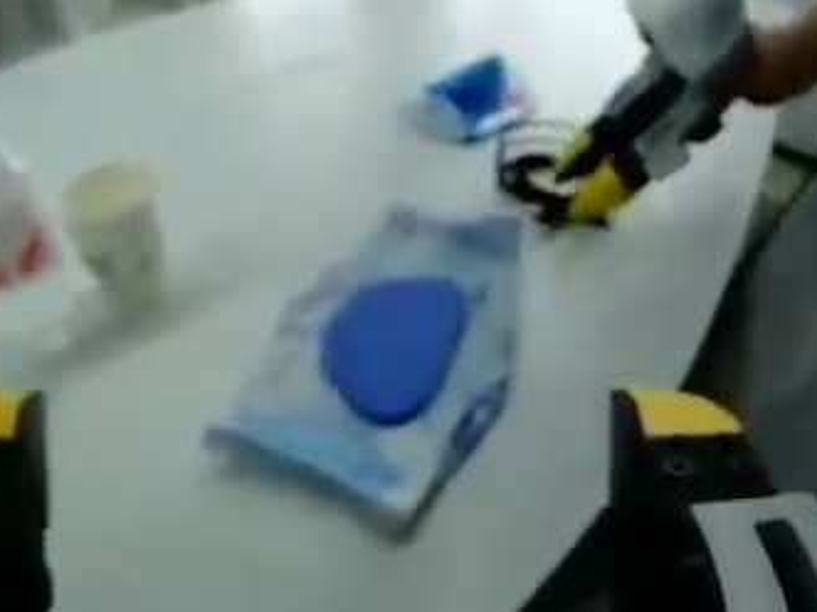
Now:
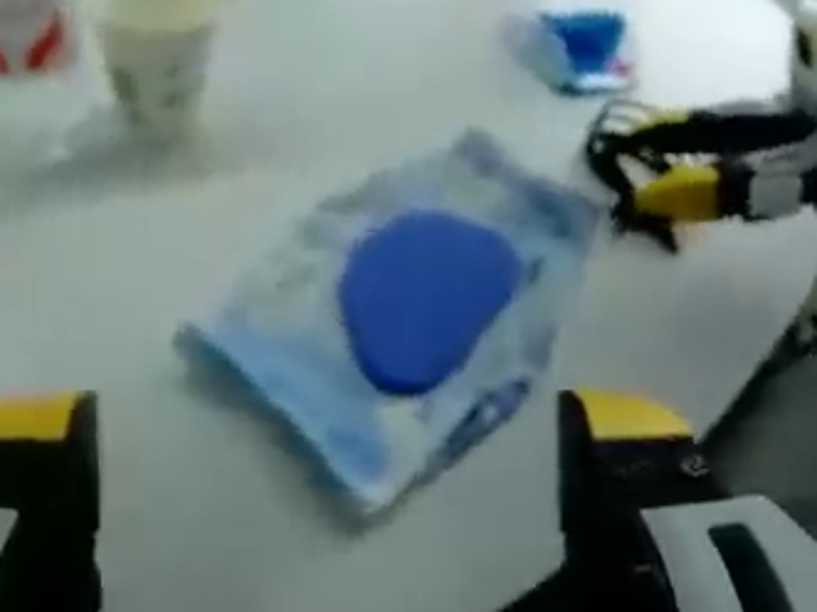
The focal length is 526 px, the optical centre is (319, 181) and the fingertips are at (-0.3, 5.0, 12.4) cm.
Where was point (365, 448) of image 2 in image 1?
[383, 471]
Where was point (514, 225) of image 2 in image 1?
[453, 264]
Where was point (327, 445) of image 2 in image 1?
[349, 477]
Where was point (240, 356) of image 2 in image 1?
[257, 435]
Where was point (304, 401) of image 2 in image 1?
[320, 451]
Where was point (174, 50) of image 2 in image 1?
[128, 228]
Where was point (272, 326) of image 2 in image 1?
[276, 406]
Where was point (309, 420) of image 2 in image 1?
[328, 464]
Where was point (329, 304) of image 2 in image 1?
[317, 376]
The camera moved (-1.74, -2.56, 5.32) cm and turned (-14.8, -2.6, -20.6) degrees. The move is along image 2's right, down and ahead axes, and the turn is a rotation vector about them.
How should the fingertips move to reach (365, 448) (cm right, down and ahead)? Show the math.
Match in image 1: (383, 471)
Lens distortion: too large to triangulate
Estimated depth ≈ 18.0 cm
Right of the camera ≈ 1.7 cm
Down from the camera ≈ 10.1 cm
From the fingertips = (right, down, depth) - fingertips = (1.7, 10.1, 18.0) - (-0.3, 5.0, 12.4) = (2.0, 5.1, 5.6) cm
Would the fingertips close on that exact spot? no
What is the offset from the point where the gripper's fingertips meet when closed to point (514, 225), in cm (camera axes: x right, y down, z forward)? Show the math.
Match in image 1: (453, 264)
Lens distortion: too large to triangulate
Estimated depth ≈ 28.1 cm
Right of the camera ≈ 11.0 cm
Down from the camera ≈ 2.5 cm
From the fingertips = (right, down, depth) - fingertips = (11.0, 2.5, 28.1) - (-0.3, 5.0, 12.4) = (11.3, -2.5, 15.7) cm
Would the fingertips close on that exact spot? no
